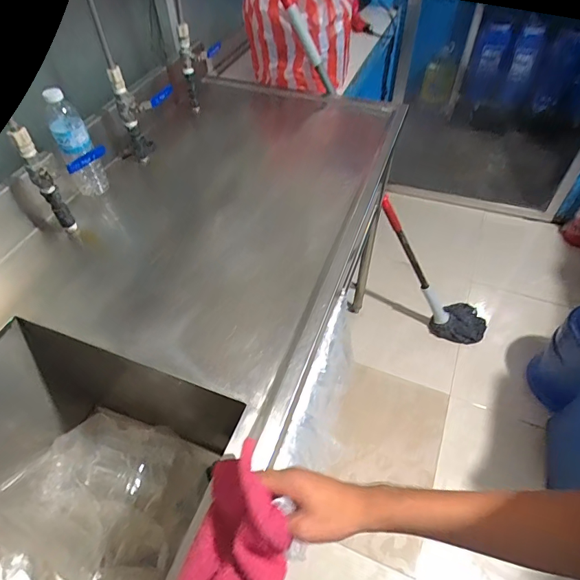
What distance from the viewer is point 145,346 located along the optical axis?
2.071ft

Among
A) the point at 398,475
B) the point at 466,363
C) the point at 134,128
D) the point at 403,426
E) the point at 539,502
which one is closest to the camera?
the point at 539,502

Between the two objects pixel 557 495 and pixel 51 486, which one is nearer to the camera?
pixel 557 495

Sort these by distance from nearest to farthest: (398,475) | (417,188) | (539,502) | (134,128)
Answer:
(539,502)
(134,128)
(398,475)
(417,188)

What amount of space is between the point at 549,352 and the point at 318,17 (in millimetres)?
1376

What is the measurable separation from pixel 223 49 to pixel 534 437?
1.772 metres

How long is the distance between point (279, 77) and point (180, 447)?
41.90 inches

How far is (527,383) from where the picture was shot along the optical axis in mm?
1525

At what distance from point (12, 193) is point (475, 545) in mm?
908

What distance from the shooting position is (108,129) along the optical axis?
3.074ft

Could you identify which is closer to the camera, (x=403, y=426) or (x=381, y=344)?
(x=403, y=426)

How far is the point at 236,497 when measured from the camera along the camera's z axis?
450mm

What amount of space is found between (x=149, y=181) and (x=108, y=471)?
2.320ft

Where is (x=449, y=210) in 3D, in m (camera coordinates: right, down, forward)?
(1.014, -0.506, 2.570)

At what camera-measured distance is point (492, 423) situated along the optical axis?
4.809 ft

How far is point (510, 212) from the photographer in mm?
2475

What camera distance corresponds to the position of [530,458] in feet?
4.558

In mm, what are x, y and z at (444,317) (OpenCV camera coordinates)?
(664, 117, 1736)

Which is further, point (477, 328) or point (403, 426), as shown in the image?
point (477, 328)

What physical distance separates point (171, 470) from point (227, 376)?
347 mm

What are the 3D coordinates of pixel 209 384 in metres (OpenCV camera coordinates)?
(-0.116, 0.137, 0.583)

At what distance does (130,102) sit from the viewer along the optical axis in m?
0.842

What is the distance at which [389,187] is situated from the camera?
105.57 inches
